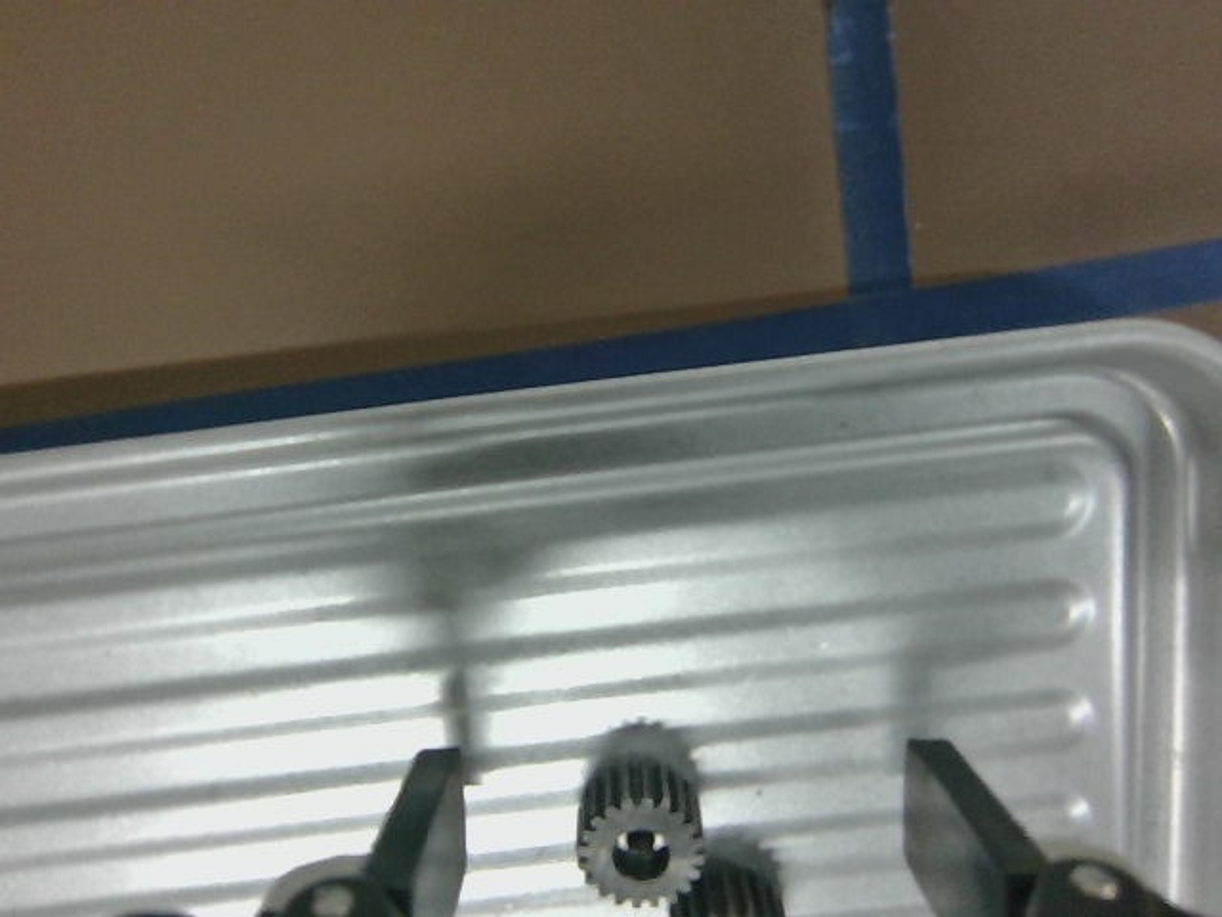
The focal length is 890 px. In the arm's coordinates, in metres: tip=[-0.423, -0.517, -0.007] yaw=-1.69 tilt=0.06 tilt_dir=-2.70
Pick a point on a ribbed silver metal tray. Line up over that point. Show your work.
Ribbed silver metal tray: at (816, 562)
Going straight down, the gripper lands at: (680, 778)
Gap right in the picture ≈ 0.021 m
Gap up in the picture ≈ 0.042 m
Picture right, in the arm's axes = (cos(yaw), sin(yaw)) = (cos(-1.69), sin(-1.69)) = (-0.119, -0.993)
Picture up, in the arm's axes = (-sin(yaw), cos(yaw)) = (0.993, -0.119)
Move = gap right × picture right + gap up × picture up = 0.021 × (-0.119, -0.993) + 0.042 × (0.993, -0.119) = (0.039, -0.026) m
Target = tip + move = (-0.423, -0.517) + (0.039, -0.026) = (-0.384, -0.543) m
Length of the move = √(0.039² + (-0.026)²) = 0.047 m
Lined up before the move (within 0.02 m)? 0.047 ≥ 0.02, so no
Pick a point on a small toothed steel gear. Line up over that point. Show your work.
Small toothed steel gear: at (638, 820)
Going straight down, the gripper lands at: (680, 778)
Gap right in the picture ≈ -0.009 m
Gap up in the picture ≈ 0.002 m
Picture right, in the arm's axes = (cos(yaw), sin(yaw)) = (cos(-1.69), sin(-1.69)) = (-0.119, -0.993)
Picture up, in the arm's axes = (-sin(yaw), cos(yaw)) = (0.993, -0.119)
Move = gap right × picture right + gap up × picture up = -0.009 × (-0.119, -0.993) + 0.002 × (0.993, -0.119) = (0.003, 0.009) m
Target = tip + move = (-0.423, -0.517) + (0.003, 0.009) = (-0.420, -0.508) m
Length of the move = √(0.003² + 0.009²) = 0.009 m
Lined up before the move (within 0.02 m)? 0.009 < 0.02, so yes
